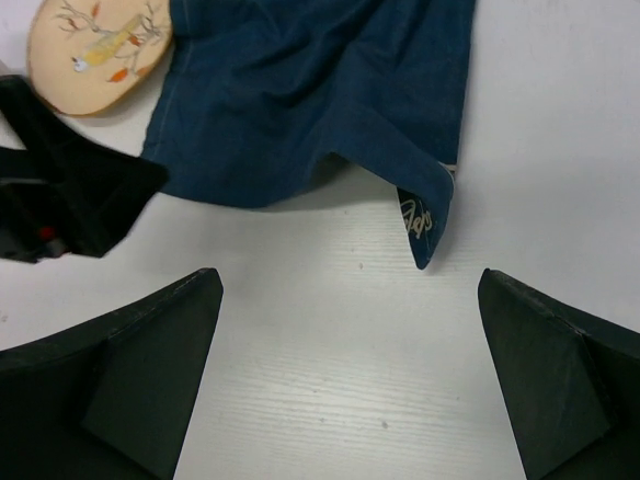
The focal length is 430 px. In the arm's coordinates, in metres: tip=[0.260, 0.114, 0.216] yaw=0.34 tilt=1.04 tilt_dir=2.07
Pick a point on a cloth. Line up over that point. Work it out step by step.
Cloth: at (308, 59)
Spot straight below the gripper: (420, 283)
Error right in the image ≈ -0.102 m
Error up in the image ≈ 0.218 m
Image right, in the arm's axes = (cos(yaw), sin(yaw)) = (cos(0.34), sin(0.34)) = (0.943, 0.333)
Image up, in the arm's axes = (-sin(yaw), cos(yaw)) = (-0.333, 0.943)
Move = error right × image right + error up × image up = -0.102 × (0.943, 0.333) + 0.218 × (-0.333, 0.943) = (-0.169, 0.172) m
Target = tip + move = (0.260, 0.114) + (-0.169, 0.172) = (0.091, 0.286) m
Distance to move = √((-0.169)² + 0.172²) = 0.241 m
Lined up before the move (within 0.02 m)? 0.241 ≥ 0.02, so no
